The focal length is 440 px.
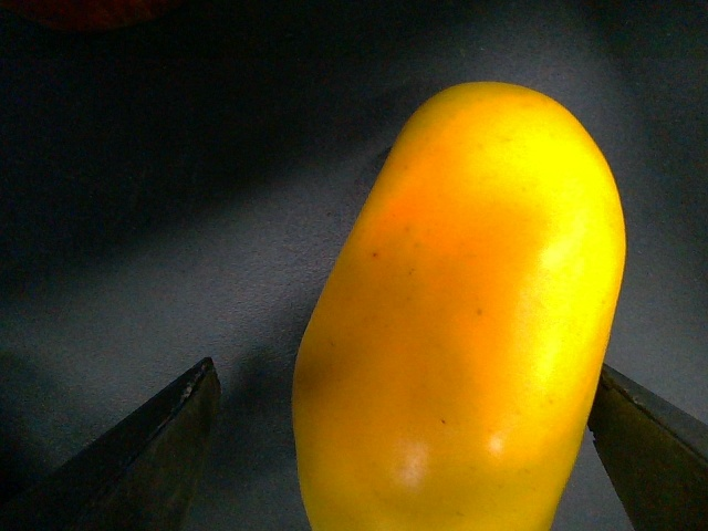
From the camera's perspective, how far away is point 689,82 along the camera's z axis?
0.131m

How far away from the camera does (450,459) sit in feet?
0.227

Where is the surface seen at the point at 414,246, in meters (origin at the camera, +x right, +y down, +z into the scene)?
(0.010, -0.004, 0.076)

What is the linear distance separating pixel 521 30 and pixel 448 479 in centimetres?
12.3

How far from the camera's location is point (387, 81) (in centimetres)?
12.8

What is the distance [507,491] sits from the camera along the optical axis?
0.230ft

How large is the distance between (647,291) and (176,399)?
0.132 meters

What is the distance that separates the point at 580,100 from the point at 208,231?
11.5 centimetres

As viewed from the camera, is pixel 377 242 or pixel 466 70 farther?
pixel 466 70

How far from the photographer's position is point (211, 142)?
0.126 metres

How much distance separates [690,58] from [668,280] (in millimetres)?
67

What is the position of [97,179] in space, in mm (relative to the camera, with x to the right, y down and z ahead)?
(-73, -26, 125)

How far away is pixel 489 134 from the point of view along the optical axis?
0.253ft

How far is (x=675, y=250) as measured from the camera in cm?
13.1

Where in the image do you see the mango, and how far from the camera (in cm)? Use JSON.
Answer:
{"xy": [465, 311], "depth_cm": 7.2}

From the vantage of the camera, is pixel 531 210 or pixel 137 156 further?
pixel 137 156

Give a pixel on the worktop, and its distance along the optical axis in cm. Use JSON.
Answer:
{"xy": [167, 199], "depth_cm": 12.5}

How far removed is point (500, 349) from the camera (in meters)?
0.070

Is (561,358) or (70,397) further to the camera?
(70,397)
